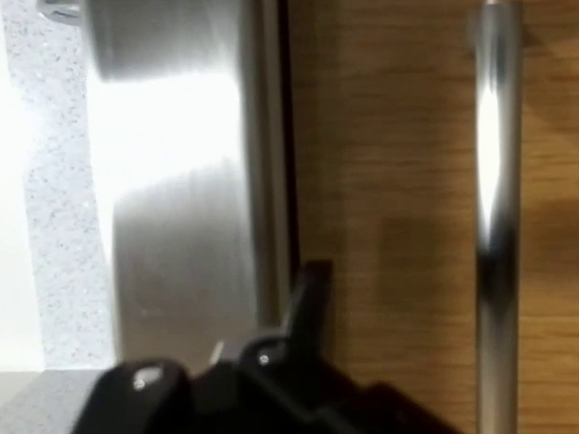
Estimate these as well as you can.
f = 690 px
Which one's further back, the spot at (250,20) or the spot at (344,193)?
the spot at (344,193)
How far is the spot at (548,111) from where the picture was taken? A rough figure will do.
approximately 16 cm
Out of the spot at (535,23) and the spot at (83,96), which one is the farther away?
the spot at (83,96)
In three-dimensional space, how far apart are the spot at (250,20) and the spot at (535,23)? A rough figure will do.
approximately 7 cm
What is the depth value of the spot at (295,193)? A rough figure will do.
approximately 17 cm
